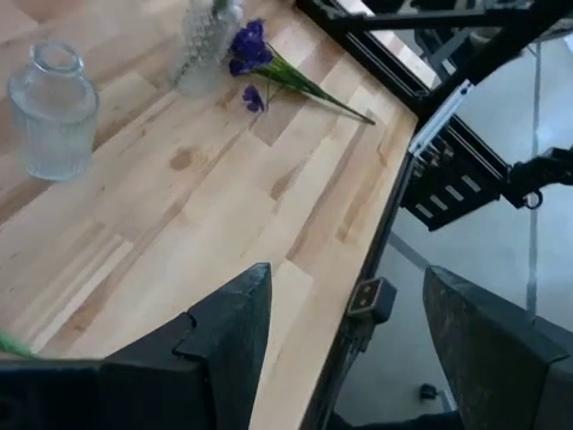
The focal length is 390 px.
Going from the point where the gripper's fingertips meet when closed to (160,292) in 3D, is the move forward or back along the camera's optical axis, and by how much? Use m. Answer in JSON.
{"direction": "forward", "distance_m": 0.258}

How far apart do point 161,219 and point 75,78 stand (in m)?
0.152

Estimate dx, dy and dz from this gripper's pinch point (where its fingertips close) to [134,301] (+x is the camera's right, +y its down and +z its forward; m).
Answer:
(-0.153, 0.057, 0.244)

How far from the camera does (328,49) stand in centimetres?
65.8

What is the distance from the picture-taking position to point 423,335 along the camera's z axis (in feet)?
5.185

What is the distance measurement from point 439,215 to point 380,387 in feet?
2.783

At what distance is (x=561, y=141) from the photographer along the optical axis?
306.4 cm

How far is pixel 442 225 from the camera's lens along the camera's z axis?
83.2 cm

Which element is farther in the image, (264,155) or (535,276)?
(535,276)

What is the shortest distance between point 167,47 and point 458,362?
0.509 meters

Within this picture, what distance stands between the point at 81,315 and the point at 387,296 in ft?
0.967

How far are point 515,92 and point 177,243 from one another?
344.3cm

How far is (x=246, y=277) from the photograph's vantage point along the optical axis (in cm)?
9.8

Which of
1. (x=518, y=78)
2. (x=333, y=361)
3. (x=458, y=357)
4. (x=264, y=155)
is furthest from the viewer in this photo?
(x=518, y=78)

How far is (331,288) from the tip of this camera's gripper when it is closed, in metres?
0.356

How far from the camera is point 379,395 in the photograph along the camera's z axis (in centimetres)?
136.7

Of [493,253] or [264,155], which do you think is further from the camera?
[493,253]

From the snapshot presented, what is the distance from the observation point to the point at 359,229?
51.8 cm

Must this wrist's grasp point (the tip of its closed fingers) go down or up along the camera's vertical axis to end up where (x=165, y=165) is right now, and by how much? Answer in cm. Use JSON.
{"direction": "up", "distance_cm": 7.3}

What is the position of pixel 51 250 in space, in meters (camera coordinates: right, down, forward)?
(-0.197, 0.030, 0.340)

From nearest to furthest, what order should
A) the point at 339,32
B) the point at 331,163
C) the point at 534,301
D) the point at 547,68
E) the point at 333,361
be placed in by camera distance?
the point at 333,361
the point at 331,163
the point at 339,32
the point at 534,301
the point at 547,68

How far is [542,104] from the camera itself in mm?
3196

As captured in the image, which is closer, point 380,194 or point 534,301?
point 380,194

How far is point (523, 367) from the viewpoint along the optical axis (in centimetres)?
5.9

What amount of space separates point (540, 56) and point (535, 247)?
248.1cm

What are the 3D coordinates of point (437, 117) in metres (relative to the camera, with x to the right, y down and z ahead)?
(0.257, -0.166, 0.639)

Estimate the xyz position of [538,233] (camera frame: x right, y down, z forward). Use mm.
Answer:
(1665, 122, 2407)
